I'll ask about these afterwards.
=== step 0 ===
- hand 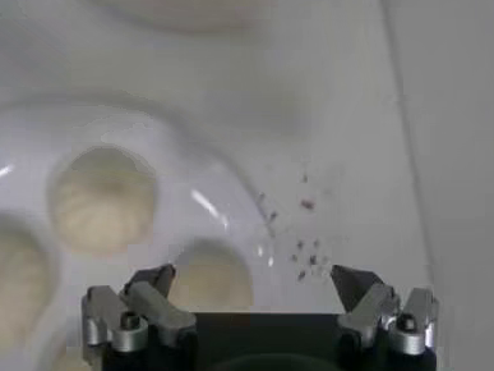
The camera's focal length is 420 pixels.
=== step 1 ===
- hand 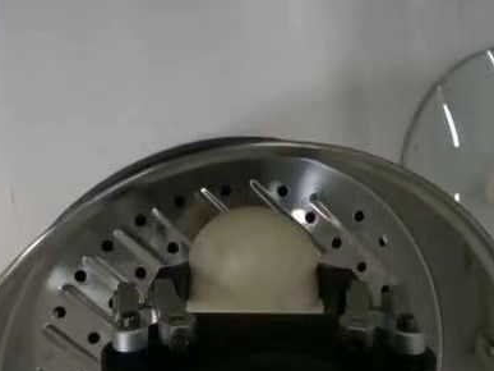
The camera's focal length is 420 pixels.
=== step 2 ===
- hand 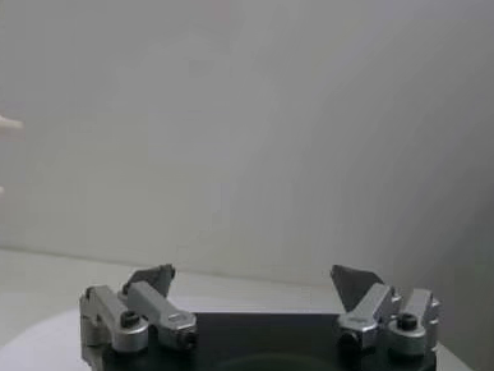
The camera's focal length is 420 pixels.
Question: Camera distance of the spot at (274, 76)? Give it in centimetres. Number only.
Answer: 66.7

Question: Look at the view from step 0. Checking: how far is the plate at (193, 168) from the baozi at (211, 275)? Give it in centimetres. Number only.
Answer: 9.4

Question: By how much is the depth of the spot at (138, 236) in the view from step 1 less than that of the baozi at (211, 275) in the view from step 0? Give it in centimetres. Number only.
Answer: 12.1

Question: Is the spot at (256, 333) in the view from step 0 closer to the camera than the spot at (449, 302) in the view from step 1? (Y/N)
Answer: Y

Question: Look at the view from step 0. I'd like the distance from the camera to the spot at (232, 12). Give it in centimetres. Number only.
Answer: 42.2

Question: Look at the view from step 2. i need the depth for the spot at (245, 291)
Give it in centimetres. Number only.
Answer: 61.7

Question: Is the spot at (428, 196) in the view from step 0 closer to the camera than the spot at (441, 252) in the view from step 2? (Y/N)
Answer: Y

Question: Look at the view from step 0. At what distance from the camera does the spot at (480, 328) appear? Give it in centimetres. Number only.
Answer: 45.9

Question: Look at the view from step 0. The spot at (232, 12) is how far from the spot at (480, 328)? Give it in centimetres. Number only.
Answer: 42.5

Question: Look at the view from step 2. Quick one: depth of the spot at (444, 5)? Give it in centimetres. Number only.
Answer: 67.8

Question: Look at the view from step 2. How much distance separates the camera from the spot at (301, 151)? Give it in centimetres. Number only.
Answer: 68.3

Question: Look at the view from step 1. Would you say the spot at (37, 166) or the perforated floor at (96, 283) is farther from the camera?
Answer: spot at (37, 166)

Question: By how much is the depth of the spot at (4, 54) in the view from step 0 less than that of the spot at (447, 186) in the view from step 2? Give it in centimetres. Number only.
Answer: 37.5

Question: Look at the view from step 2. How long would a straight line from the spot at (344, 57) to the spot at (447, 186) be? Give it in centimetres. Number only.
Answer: 27.6

